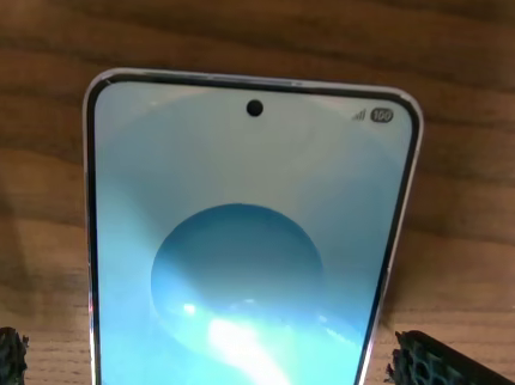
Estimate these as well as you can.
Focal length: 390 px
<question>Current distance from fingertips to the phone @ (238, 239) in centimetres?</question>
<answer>3</answer>
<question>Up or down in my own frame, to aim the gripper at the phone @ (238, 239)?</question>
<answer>up</answer>
